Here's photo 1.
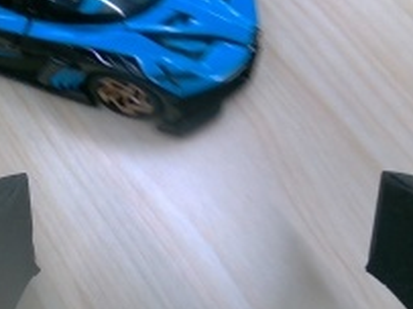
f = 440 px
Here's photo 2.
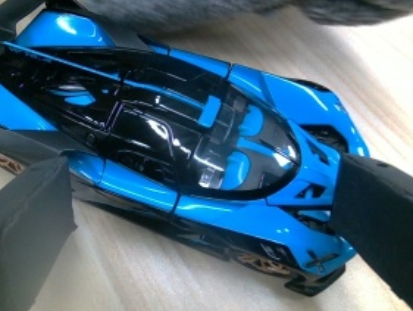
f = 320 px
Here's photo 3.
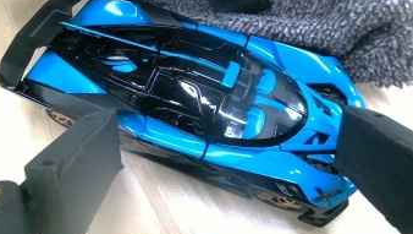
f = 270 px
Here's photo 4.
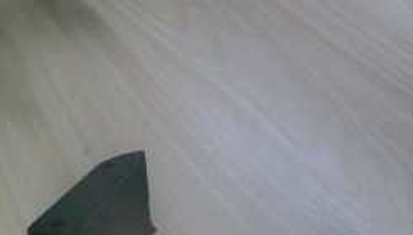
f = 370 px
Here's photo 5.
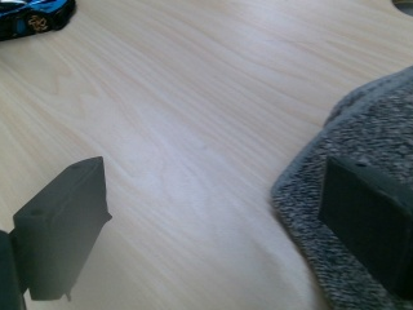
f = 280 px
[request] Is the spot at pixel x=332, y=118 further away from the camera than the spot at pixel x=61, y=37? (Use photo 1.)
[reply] Yep.
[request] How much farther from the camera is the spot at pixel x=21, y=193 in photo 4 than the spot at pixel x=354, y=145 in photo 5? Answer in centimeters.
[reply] 4.4 centimetres.
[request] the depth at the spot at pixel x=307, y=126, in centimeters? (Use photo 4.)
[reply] 17.6 centimetres.
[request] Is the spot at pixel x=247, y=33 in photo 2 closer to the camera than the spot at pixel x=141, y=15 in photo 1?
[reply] Nope.
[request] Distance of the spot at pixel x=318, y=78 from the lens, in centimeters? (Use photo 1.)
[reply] 15.4 centimetres.
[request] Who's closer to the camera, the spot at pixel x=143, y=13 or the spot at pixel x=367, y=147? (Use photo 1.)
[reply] The spot at pixel x=143, y=13.
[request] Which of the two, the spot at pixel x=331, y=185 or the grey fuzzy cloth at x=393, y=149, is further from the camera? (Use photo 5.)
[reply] The grey fuzzy cloth at x=393, y=149.
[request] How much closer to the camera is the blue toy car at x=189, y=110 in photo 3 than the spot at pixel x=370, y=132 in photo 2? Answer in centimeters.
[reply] 4.8 centimetres.
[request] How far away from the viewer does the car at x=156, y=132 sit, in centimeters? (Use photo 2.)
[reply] 9.5 centimetres.
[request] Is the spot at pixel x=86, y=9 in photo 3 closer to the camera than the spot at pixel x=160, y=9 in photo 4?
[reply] Yep.
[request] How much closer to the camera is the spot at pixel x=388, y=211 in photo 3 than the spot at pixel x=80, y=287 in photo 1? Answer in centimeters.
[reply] 4.4 centimetres.
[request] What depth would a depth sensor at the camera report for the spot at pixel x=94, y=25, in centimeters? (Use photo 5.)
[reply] 27.6 centimetres.
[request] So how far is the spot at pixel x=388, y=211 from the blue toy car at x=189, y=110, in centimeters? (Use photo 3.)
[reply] 6.4 centimetres.
